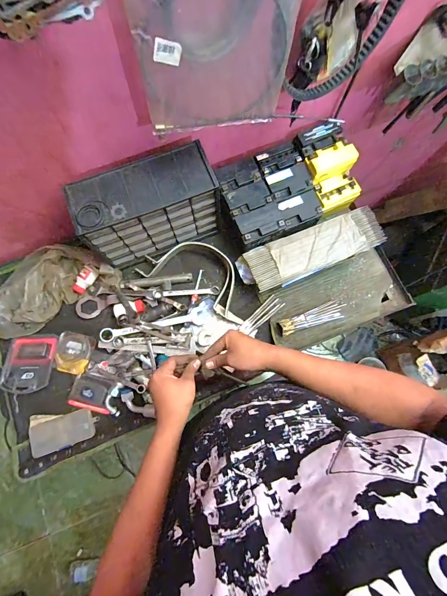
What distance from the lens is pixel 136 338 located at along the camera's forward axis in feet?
2.272

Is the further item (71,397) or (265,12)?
(71,397)

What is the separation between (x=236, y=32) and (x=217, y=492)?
549 mm

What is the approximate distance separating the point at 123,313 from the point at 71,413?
0.817ft

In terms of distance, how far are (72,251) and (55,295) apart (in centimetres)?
12.0

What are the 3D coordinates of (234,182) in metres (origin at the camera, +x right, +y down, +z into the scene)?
(0.026, -0.286, 0.724)

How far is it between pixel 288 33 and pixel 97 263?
1.880 ft

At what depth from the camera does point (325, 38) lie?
1.517 feet

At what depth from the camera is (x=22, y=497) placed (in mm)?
1265

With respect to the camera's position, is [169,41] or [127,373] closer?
[169,41]

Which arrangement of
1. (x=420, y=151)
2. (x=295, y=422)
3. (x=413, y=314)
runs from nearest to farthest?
1. (x=295, y=422)
2. (x=420, y=151)
3. (x=413, y=314)

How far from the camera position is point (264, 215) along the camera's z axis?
0.693 m

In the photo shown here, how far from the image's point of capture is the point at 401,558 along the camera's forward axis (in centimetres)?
17.8

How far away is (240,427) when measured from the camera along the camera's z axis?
0.363 meters

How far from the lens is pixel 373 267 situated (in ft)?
2.530

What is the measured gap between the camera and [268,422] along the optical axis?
0.350m

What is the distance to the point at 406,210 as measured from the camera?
53.31 inches

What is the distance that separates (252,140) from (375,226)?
0.380 meters

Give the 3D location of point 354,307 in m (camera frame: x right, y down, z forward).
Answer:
(0.335, 0.024, 0.752)

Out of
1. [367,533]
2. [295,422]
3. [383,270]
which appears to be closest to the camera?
[367,533]

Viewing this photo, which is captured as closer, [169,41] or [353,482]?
[353,482]

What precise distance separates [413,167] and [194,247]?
106.5 cm

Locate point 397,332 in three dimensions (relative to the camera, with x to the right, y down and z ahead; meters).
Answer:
(0.853, 0.170, 1.434)
